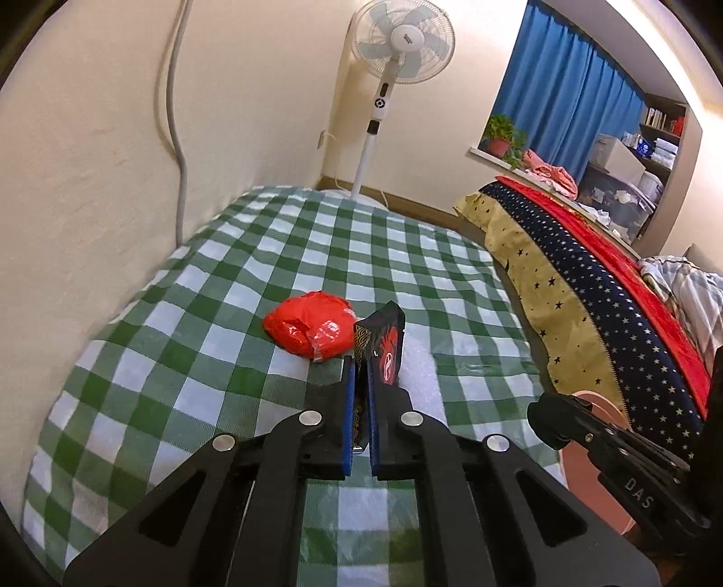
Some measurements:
1. which one is more distant the spot at (327, 352) or the spot at (359, 134)
The spot at (359, 134).
2. Which has the lower depth value, the spot at (465, 221) or the spot at (425, 205)?
The spot at (465, 221).
3. From where this photo was taken, how far away is the spot at (230, 210)?
0.382 metres.
